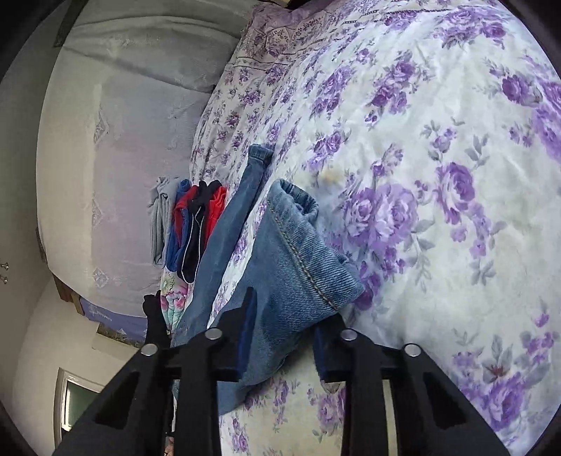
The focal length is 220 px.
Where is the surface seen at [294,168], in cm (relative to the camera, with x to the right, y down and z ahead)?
(1.2, -6.9, 20.5)

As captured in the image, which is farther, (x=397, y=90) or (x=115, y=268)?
(x=115, y=268)

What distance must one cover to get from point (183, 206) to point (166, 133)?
1.495 feet

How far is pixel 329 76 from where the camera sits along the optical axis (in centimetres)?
19.2

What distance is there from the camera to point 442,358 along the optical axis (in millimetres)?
53

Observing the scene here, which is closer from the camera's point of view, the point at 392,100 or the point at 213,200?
the point at 392,100

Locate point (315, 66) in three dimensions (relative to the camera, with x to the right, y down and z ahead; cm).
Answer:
(4.9, -26.0, 24.5)

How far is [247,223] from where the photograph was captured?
0.307m

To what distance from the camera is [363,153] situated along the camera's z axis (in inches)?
4.63

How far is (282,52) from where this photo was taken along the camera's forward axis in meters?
0.442

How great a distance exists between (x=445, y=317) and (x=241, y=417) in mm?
214

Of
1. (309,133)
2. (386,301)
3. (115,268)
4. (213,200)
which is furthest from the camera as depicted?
(115,268)

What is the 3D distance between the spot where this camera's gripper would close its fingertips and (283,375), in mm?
65

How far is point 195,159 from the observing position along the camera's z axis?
2.533ft

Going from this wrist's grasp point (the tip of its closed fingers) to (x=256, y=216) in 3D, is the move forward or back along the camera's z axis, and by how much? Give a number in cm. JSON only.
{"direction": "forward", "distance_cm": 14.9}

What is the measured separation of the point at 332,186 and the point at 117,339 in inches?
94.59

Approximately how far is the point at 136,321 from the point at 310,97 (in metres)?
1.940

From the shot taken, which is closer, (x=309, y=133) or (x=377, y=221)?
(x=377, y=221)

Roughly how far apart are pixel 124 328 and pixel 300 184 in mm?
2151

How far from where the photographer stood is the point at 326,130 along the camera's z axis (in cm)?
16.9

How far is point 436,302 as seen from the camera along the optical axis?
0.062 meters

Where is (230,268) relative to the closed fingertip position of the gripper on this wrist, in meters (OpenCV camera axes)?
(-0.078, 0.007, 0.190)

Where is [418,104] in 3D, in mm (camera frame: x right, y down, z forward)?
(71, -71, 80)

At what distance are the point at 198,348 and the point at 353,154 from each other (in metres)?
0.135

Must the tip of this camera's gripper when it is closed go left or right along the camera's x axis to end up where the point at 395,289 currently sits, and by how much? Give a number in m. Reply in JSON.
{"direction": "right", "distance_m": 0.046}

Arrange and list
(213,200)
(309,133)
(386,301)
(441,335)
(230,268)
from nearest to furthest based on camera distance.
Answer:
(441,335) → (386,301) → (309,133) → (230,268) → (213,200)

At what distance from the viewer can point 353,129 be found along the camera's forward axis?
0.133 meters
